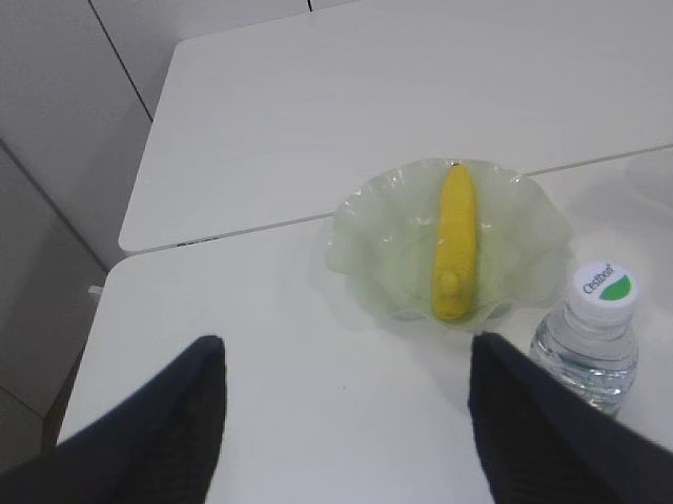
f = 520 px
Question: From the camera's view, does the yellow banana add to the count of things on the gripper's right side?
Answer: yes

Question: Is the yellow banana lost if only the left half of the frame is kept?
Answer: yes

